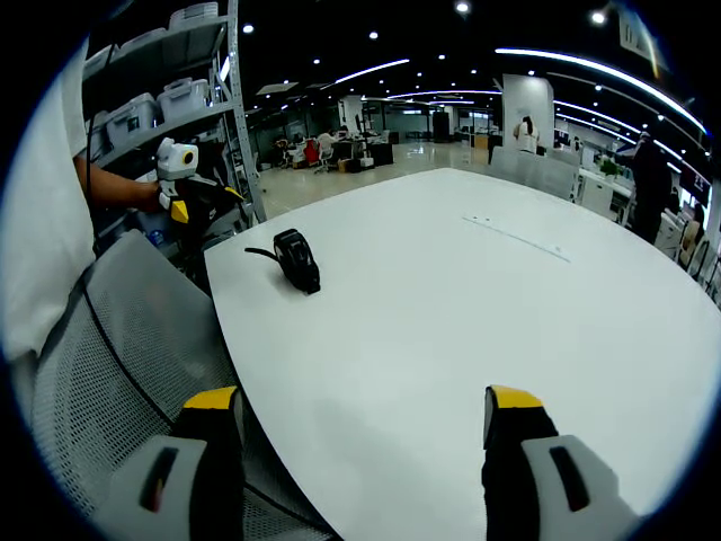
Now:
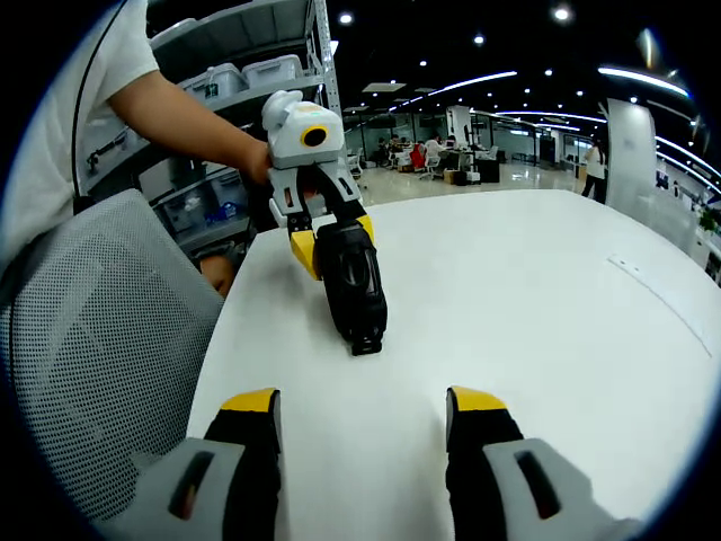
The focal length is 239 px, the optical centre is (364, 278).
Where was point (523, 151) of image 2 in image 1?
[416, 129]
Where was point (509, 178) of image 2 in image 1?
[404, 157]
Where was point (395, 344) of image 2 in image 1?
[328, 287]
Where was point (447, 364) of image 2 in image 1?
[356, 288]
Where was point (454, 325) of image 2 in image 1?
[355, 272]
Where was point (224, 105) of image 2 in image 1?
[144, 139]
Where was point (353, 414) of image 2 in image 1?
[319, 318]
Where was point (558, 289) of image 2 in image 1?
[417, 243]
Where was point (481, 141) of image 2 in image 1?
[373, 126]
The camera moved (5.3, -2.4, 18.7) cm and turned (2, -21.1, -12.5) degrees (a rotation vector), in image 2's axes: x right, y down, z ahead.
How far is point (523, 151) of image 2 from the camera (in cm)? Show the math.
In image 1: (416, 129)
Lens distortion: too large to triangulate
Depth by eye ≈ 460.1 cm
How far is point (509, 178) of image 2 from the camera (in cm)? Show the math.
In image 1: (404, 157)
Lens distortion: too large to triangulate
Depth by eye ≈ 403.5 cm
